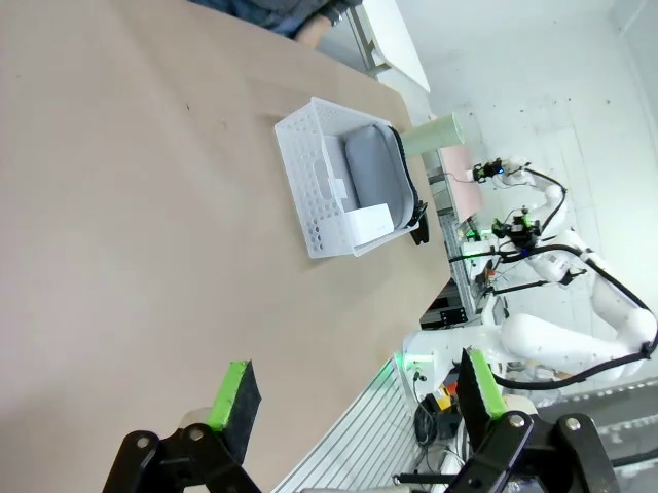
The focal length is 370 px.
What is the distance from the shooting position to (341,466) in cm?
69.6

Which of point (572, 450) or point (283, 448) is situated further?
point (283, 448)

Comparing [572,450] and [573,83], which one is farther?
[573,83]

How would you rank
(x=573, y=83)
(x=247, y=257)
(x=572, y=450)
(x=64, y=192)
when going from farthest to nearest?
(x=573, y=83)
(x=247, y=257)
(x=64, y=192)
(x=572, y=450)

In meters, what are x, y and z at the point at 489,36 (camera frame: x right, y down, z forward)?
(1.266, -1.695, 2.397)

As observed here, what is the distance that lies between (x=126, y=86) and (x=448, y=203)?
71.31 inches

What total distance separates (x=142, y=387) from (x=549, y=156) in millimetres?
2988

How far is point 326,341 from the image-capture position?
0.499 meters

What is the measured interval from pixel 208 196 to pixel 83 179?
0.139 metres

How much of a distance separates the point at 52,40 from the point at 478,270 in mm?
2004

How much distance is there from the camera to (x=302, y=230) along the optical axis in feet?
1.646

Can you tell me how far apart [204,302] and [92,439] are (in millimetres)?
168

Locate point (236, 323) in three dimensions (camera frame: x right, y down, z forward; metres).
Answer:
(-0.095, 0.074, 0.375)

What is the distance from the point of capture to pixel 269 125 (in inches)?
19.03

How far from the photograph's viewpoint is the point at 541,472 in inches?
3.22

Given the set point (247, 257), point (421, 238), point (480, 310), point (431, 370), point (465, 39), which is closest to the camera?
point (247, 257)

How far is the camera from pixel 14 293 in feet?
0.638

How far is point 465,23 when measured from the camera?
8.036 feet

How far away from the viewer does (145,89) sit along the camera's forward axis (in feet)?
1.044

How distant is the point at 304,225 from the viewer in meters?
0.499

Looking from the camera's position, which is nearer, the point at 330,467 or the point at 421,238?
the point at 330,467

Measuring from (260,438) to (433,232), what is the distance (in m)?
0.784

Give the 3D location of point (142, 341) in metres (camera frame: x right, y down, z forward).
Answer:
(-0.156, 0.075, 0.279)
